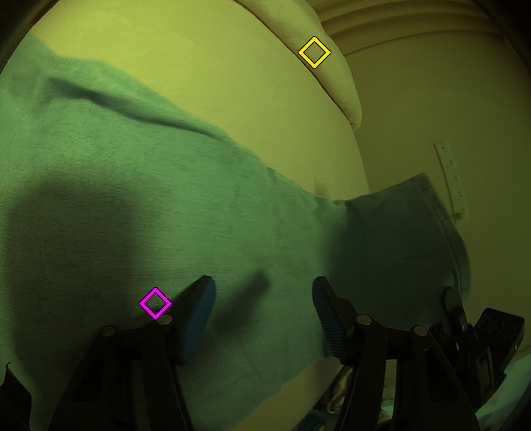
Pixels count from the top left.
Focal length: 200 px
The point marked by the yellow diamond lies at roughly 32.9 centimeters from the camera.
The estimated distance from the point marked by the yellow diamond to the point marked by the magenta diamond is 51.4 centimeters.
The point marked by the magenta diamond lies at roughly 7.9 centimeters from the camera.
